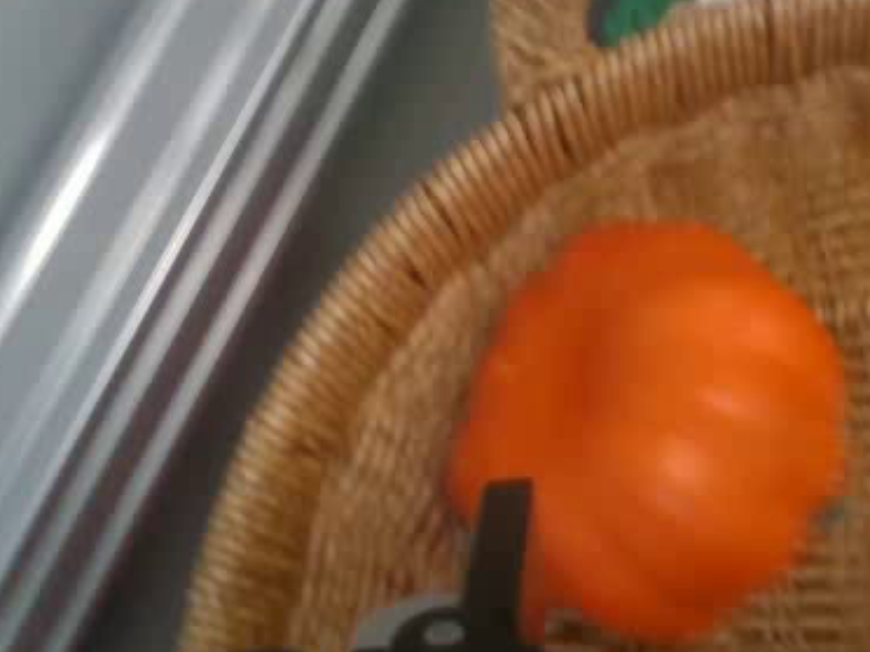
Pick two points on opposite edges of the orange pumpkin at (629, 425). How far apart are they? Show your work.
Actual span: about 8.0 cm
Edge pixels: (510, 299), (773, 578)
Apparent span = sqrt((773 - 510)^2 + (578 - 299)^2) = 383 px
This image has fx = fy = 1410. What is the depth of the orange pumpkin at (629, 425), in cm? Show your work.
Distance from the camera = focal length * actual span / apparent span = 1410 * 8.0 / 383 = 29.5 cm
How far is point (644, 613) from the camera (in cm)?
27.8
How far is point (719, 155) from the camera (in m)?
0.312
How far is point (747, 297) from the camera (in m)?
0.283
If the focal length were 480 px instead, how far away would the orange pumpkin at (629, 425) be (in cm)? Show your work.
Distance from the camera = focal length * actual span / apparent span = 480 * 8.0 / 383 = 10.0 cm
